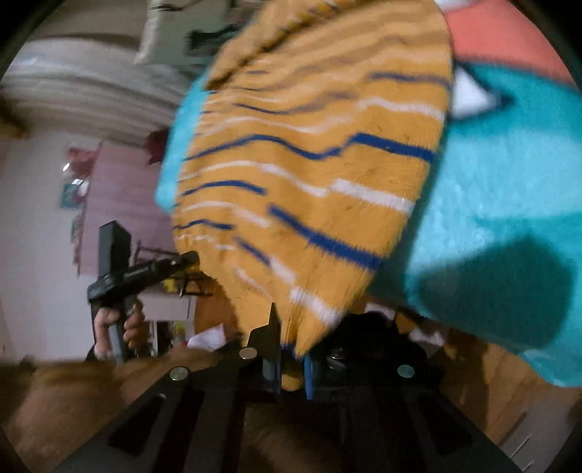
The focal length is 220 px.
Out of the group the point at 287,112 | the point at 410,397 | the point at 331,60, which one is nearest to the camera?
the point at 410,397

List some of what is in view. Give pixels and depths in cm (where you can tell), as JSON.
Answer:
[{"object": "sweater", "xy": [309, 174], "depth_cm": 12.3}, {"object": "pink cloth", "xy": [505, 36]}, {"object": "turquoise blanket", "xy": [501, 203]}]

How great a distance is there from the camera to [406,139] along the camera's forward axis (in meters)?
0.077

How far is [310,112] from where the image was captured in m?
0.128

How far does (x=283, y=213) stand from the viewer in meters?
0.126

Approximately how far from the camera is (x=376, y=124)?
0.087m

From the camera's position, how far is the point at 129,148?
1.557m

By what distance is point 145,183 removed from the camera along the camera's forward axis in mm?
1770

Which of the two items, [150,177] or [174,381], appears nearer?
[174,381]

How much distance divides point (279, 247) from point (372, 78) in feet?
0.357

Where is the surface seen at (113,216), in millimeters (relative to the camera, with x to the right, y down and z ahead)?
(-1630, -318, 1635)

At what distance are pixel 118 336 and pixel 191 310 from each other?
95.70 inches

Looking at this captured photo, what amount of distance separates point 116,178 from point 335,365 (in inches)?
90.53

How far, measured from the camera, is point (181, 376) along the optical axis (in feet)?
0.206

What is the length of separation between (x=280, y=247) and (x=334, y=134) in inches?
2.74

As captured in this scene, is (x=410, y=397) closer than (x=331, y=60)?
Yes

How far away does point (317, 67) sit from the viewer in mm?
123

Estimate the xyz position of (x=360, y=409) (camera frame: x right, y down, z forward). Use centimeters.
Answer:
(2.0, 4.5, 5.0)
